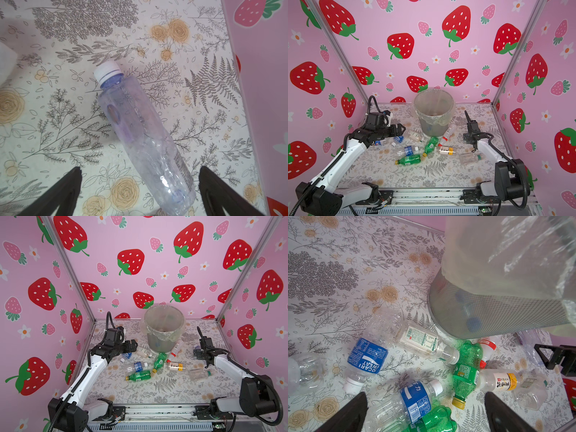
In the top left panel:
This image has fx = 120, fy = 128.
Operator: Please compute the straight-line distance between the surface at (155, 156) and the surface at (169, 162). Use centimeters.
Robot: 1.7
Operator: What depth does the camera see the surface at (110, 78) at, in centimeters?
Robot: 13.9
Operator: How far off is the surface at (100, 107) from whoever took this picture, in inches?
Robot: 6.7
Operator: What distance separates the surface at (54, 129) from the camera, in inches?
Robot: 6.0
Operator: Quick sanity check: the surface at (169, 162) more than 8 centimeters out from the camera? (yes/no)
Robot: yes
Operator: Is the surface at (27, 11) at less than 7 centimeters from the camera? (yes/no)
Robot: no
